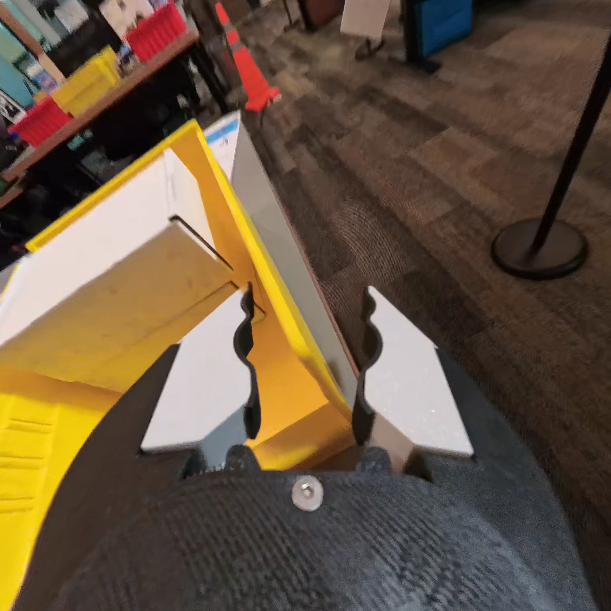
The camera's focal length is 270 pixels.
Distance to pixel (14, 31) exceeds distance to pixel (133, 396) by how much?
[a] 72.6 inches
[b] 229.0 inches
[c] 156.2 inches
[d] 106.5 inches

c

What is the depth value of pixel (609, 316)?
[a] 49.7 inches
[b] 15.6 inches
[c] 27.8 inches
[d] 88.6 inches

c

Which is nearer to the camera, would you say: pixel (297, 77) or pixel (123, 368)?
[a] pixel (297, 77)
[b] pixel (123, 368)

b

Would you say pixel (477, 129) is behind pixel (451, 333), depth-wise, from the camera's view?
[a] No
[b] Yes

b

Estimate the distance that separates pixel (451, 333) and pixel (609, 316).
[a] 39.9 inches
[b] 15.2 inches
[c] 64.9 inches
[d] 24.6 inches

b

